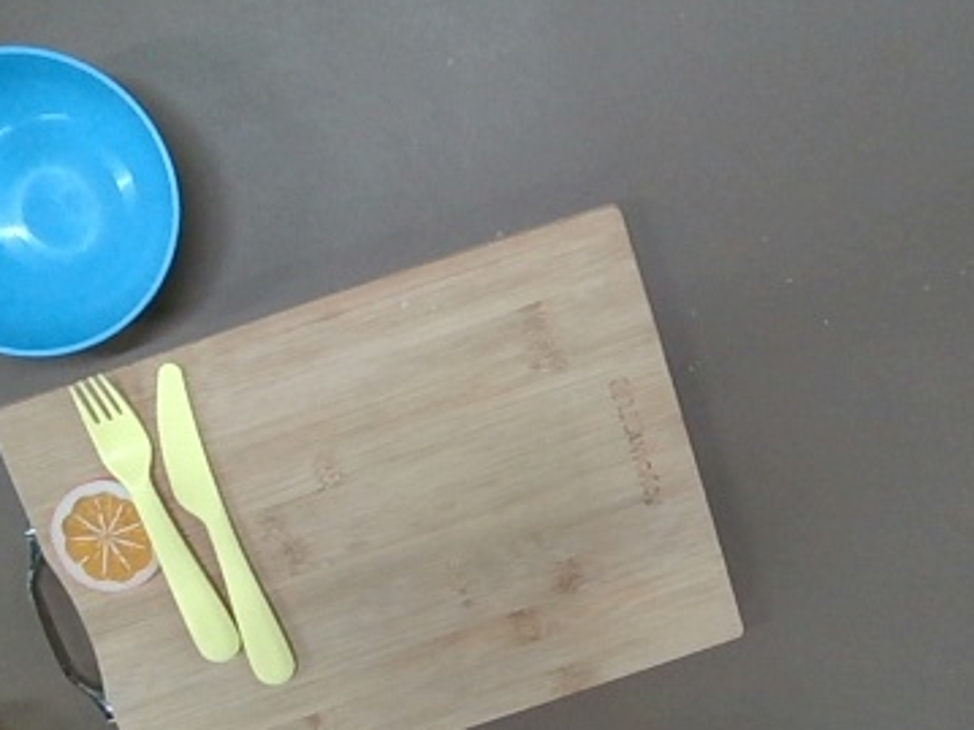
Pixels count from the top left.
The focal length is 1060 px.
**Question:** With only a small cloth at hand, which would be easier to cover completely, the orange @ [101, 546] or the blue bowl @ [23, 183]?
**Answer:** the orange

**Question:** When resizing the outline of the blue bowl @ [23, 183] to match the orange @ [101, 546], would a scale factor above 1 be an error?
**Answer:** yes

